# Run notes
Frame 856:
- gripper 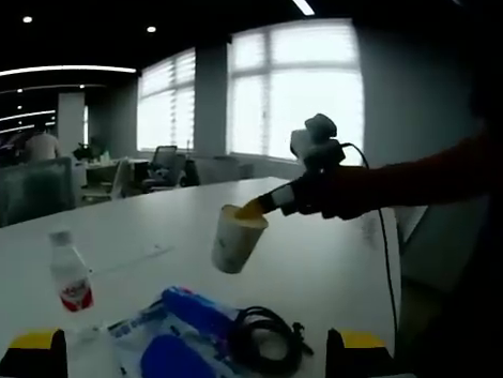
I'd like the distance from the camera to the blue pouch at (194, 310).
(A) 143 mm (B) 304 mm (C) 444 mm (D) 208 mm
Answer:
B
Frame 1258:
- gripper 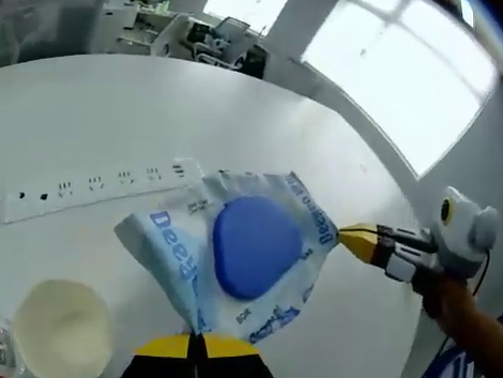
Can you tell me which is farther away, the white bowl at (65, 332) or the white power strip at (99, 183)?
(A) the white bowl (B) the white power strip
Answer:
B
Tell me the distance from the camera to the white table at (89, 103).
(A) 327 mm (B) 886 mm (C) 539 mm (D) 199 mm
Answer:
A
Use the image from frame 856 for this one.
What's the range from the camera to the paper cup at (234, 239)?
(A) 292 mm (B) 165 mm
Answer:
A
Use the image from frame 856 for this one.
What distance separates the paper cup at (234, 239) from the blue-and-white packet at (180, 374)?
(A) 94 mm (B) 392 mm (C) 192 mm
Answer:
C
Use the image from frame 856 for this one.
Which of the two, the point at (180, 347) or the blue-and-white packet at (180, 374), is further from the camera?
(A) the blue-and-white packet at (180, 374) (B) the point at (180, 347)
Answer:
B
